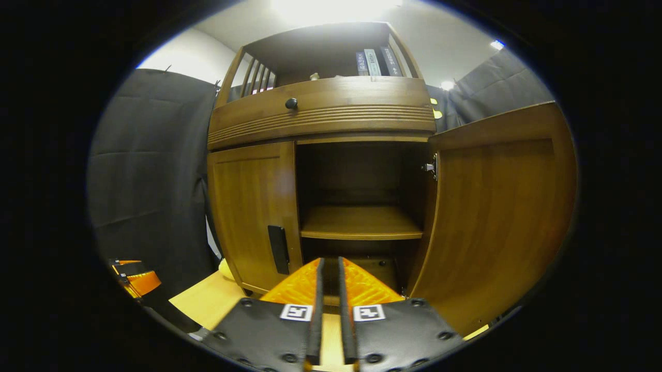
Distance from the round knob at (x=291, y=103) to the bare inner shelf at (x=359, y=222) in m?
0.336 m.
Distance from point (x=257, y=245) to point (x=472, y=199) in m?
0.431 m.
Distance from point (x=390, y=166) to point (x=454, y=135) in m?
0.414 m.
Distance from point (x=395, y=299) to point (x=262, y=138) in m?
0.354 m.
Quick sanity check: the bare inner shelf at (x=359, y=222) more than 0.19 m out from the camera?
Yes.
Of point (x=262, y=138) and point (x=395, y=299), is the latter farther from the camera?
No.
In this picture, how far from the camera is point (x=472, y=199) in m?
0.154 m.
Find the depth of the round knob at (x=291, y=103). [m]
0.273 m.
